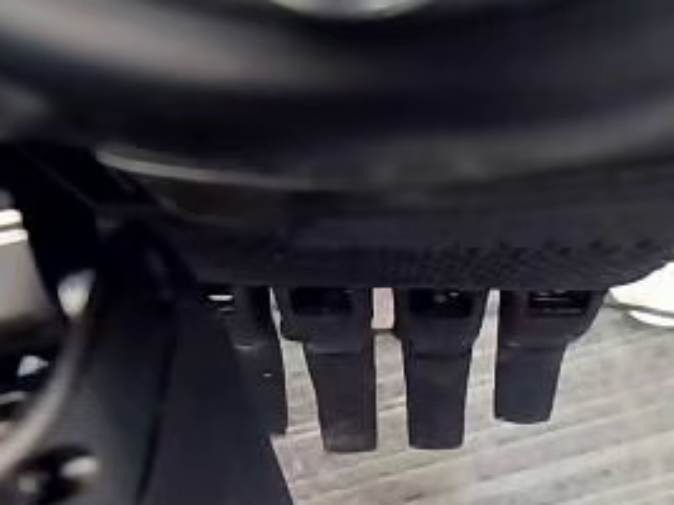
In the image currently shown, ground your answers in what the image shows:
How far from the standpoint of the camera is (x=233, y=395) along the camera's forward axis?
0.077 metres

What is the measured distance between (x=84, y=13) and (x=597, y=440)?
610mm

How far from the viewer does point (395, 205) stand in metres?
0.072

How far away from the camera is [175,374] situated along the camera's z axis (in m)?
0.068

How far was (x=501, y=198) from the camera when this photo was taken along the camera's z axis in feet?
0.228

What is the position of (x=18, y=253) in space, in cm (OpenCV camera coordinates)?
(-2.4, 0.0, 6.3)

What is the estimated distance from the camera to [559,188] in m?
0.068

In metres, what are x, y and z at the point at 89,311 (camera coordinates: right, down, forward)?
(-0.020, 0.005, 0.064)

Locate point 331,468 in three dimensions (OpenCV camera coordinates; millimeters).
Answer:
(-5, 184, 635)

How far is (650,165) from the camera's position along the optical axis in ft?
0.215

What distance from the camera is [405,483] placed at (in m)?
0.619

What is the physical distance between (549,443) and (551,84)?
23.28 inches

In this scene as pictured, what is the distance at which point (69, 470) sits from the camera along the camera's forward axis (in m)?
0.058

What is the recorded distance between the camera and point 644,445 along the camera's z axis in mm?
584

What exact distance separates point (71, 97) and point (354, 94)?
0.063ft

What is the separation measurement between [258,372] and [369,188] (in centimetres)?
7.8
